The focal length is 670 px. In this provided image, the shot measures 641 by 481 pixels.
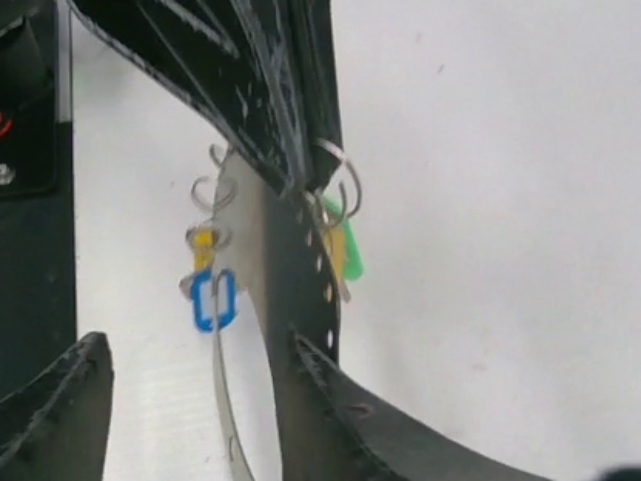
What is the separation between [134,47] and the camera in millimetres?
171

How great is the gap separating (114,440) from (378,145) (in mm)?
258

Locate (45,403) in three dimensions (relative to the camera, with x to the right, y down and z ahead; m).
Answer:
(-0.041, 0.024, 0.093)

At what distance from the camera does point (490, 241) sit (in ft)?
1.43

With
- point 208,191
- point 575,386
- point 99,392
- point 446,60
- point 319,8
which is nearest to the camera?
point 99,392

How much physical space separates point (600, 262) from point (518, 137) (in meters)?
0.10

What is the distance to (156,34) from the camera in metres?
0.17

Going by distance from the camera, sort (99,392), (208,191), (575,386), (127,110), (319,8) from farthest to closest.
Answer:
(127,110)
(208,191)
(575,386)
(319,8)
(99,392)

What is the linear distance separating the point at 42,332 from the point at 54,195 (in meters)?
0.10

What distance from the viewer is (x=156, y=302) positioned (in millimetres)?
396

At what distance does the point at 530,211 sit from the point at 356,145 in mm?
118

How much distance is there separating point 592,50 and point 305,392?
0.48m

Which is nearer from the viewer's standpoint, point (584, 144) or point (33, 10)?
point (33, 10)

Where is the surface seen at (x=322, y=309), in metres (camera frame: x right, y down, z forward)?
(0.000, 0.018, 0.172)

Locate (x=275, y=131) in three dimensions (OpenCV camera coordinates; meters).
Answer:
(-0.011, -0.025, 0.157)

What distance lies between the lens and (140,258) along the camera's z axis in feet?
1.35

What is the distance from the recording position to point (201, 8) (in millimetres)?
151

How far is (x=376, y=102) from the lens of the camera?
0.49 m

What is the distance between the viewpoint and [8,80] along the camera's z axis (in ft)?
1.42

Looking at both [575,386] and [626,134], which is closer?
[575,386]

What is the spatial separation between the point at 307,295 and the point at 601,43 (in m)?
0.43

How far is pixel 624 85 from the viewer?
1.667 feet

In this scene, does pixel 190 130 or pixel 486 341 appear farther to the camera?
pixel 190 130
